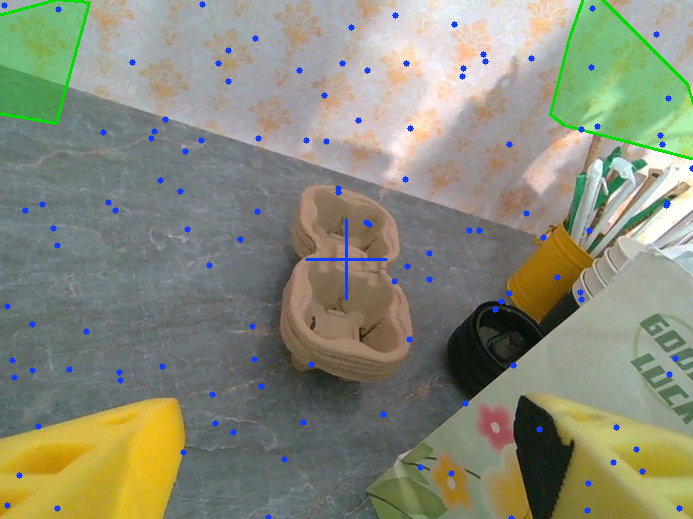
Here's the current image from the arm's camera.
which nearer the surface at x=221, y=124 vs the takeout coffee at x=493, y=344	The takeout coffee at x=493, y=344
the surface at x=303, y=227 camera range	39.6 cm
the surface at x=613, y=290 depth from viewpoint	16.3 cm
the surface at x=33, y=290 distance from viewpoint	32.5 cm
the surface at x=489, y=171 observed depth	68.6 cm
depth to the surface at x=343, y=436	34.1 cm
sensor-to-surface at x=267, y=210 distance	50.4 cm
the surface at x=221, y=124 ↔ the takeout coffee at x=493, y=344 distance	45.3 cm
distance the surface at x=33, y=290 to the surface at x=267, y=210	24.8 cm
